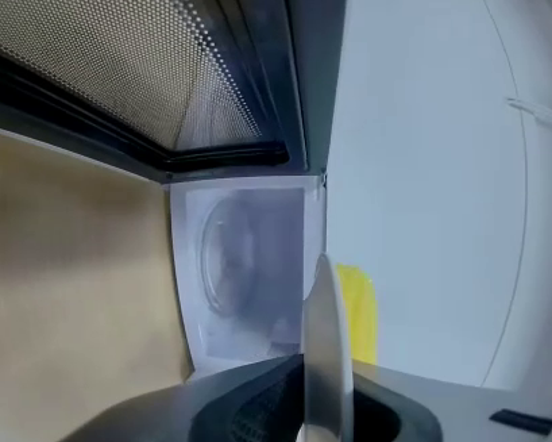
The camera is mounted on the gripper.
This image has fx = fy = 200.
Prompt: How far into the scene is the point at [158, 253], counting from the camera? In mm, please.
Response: Maybe 280 millimetres.

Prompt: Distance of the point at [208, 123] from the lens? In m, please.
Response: The point at [208, 123] sits about 0.167 metres away.

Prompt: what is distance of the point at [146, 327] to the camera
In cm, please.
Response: The depth is 23.2 centimetres.

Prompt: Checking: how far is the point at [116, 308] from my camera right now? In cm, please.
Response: Around 19.4 centimetres.

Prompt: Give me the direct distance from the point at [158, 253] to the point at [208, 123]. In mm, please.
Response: About 204 millimetres, straight-line.

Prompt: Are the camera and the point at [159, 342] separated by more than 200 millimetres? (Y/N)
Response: Y

